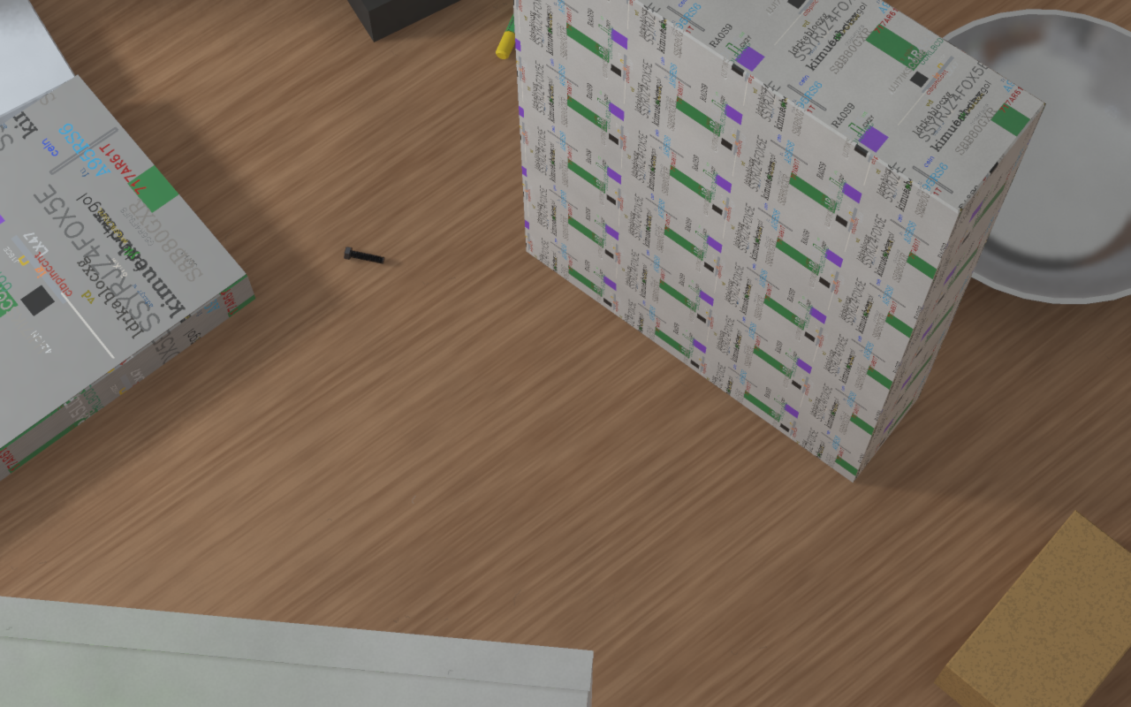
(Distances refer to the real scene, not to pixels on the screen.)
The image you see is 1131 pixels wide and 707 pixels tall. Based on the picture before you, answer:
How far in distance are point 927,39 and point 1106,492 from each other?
0.317 m

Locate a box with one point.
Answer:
(769, 192)

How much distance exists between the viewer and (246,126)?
3.311 ft

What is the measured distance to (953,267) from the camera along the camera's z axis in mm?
752

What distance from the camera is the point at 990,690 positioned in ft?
2.803

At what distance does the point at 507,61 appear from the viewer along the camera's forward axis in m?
1.024

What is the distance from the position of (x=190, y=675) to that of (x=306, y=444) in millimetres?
377

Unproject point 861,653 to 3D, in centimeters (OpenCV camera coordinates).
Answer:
(13.8, 14.0, 89.5)

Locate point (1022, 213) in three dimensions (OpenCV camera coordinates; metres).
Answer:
(0.233, -0.071, 0.982)

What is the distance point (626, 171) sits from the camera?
826 millimetres

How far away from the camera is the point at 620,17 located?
0.724m

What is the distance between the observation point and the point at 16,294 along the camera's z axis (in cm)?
94.1

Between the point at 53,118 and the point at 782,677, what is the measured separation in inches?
18.09

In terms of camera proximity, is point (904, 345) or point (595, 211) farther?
point (595, 211)

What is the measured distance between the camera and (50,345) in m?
0.930

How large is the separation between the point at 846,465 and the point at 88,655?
0.446m

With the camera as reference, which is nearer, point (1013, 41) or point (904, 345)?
point (904, 345)

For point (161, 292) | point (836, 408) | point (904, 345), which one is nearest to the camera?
point (904, 345)
